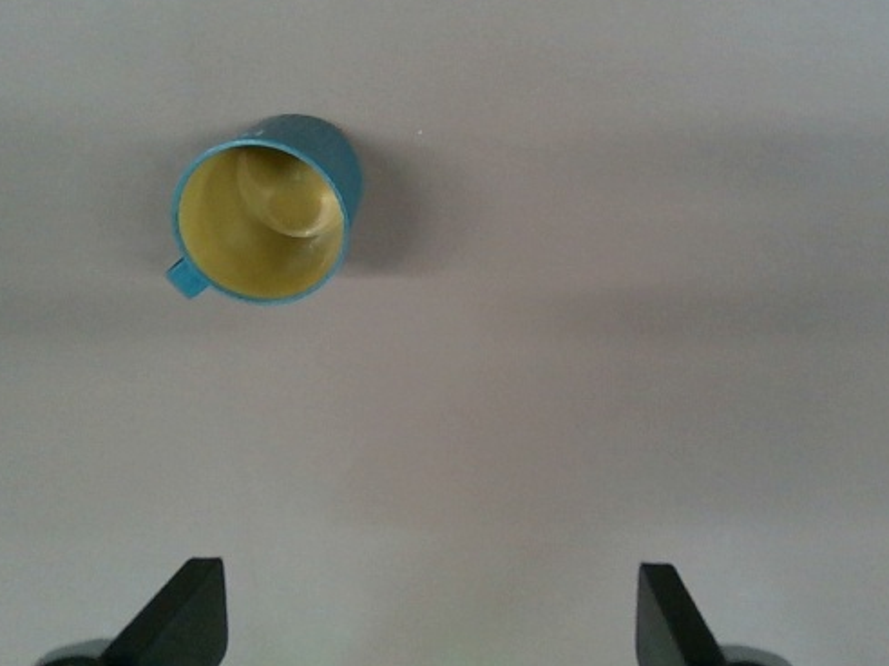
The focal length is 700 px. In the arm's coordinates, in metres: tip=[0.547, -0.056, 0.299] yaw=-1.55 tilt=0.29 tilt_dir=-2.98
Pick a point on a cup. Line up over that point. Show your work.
Cup: pixel (265, 207)
Where the gripper would land: (440, 231)
Offset right in the picture ≈ -0.106 m
Offset up in the picture ≈ 0.017 m
Picture right, in the arm's axes = (cos(yaw), sin(yaw)) = (cos(-1.55), sin(-1.55)) = (0.021, -1.000)
Picture up, in the arm's axes = (-sin(yaw), cos(yaw)) = (1.000, 0.021)
Move = offset right × picture right + offset up × picture up = -0.106 × (0.021, -1.000) + 0.017 × (1.000, 0.021) = (0.015, 0.106) m
New position = tip + move = (0.547, -0.056) + (0.015, 0.106) = (0.562, 0.050) m
Distance to move = √(0.015² + 0.106²) = 0.107 m
Already lined up (within 0.02 m)? 0.107 ≥ 0.02, so no
